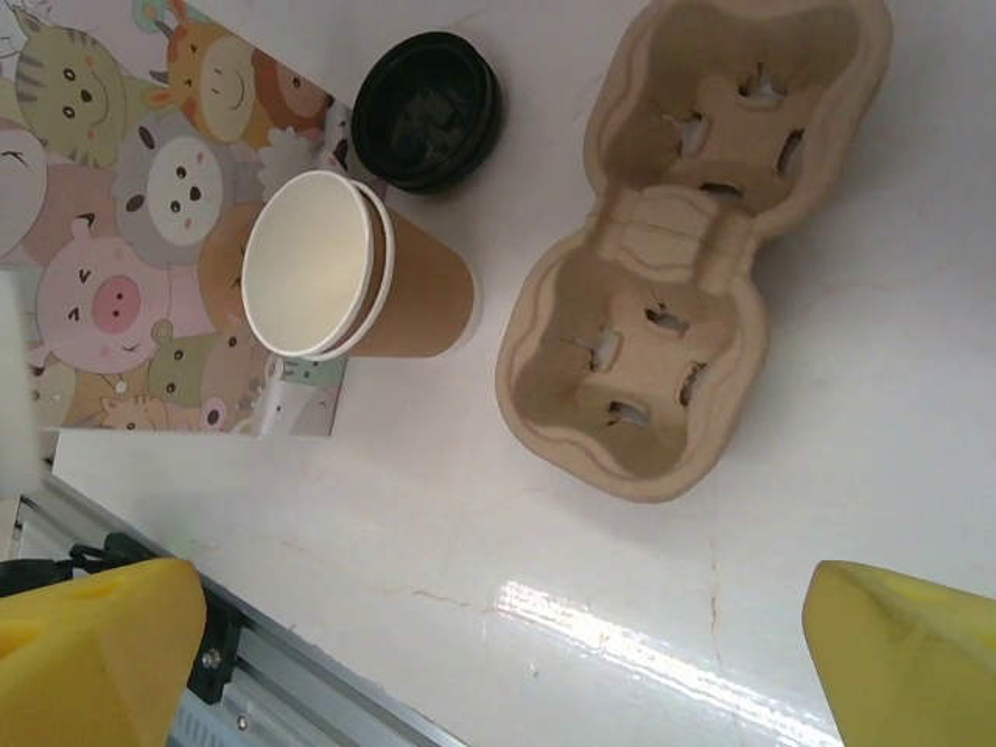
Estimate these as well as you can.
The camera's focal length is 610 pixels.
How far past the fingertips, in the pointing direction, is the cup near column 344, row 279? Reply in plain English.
Estimated 0.189 m.
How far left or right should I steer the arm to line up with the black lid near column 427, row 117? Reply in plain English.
That's 0.045 m left.
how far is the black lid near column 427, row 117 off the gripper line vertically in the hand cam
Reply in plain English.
The black lid near column 427, row 117 is 0.045 m up.
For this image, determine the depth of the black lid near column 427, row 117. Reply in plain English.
Roughly 0.363 m from the viewpoint.
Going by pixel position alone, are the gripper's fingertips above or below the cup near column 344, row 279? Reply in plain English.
The gripper's fingertips appear below the cup near column 344, row 279 in the image.
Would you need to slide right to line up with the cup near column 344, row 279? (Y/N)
N
